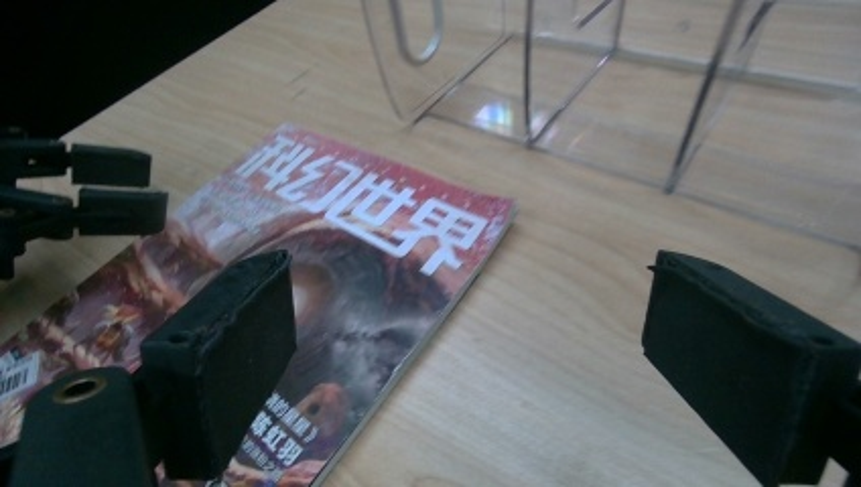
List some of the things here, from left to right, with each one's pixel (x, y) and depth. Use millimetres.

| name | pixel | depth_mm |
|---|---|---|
| magazine | [382, 250] | 217 |
| clear acrylic rack | [746, 106] | 249 |

